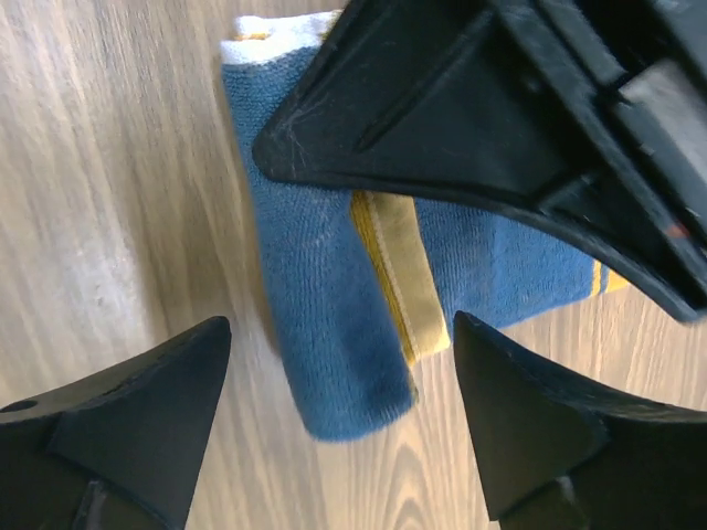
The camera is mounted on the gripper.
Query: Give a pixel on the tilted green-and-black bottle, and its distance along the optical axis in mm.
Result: no tilted green-and-black bottle visible
Query: How much distance separates the camera from point (358, 85)? Answer in mm.
Result: approx. 108 mm
Query: Can you see the mustard-and-navy towel?
Result: yes
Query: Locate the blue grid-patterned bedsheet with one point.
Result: no blue grid-patterned bedsheet visible
Query: What's nearer the camera in this picture, point (438, 244) or point (179, 504)?
Result: point (179, 504)
